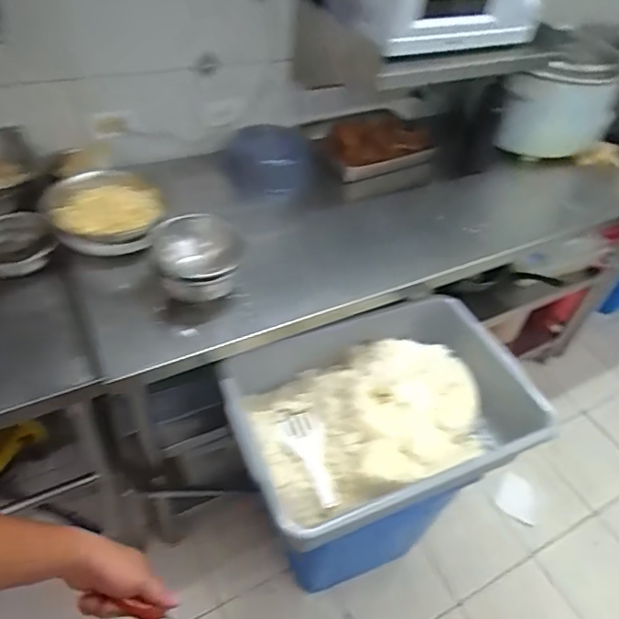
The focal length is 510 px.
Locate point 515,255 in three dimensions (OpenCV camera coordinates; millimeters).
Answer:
(517, -136, 1281)

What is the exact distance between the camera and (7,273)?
103.6 centimetres

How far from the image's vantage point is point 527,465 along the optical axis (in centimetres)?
179.5

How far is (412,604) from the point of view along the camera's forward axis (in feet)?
4.670

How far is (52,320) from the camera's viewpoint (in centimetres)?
106.5

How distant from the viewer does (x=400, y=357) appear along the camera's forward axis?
3.776 ft

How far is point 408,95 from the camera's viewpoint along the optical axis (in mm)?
1659

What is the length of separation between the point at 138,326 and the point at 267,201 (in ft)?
1.589

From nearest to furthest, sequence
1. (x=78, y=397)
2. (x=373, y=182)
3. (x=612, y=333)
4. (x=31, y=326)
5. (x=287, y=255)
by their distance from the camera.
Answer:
(x=78, y=397)
(x=31, y=326)
(x=287, y=255)
(x=373, y=182)
(x=612, y=333)

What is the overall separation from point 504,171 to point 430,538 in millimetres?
1127

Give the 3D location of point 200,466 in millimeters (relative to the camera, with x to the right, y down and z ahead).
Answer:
(-273, 395, 1288)

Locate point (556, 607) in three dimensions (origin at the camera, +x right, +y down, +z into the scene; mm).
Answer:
(732, 884, 1517)

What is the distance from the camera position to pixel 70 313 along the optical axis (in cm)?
107.4

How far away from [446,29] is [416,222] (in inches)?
17.73

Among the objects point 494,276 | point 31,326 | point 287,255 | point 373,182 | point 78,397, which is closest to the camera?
point 78,397

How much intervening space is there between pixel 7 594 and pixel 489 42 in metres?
1.851

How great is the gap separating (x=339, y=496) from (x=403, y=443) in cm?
16.4

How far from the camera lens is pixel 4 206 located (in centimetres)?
113.6

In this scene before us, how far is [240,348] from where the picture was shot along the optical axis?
39.49 inches

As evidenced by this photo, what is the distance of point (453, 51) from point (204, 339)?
3.019 ft

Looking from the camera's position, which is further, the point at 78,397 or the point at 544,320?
the point at 544,320

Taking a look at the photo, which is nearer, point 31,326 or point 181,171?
point 31,326
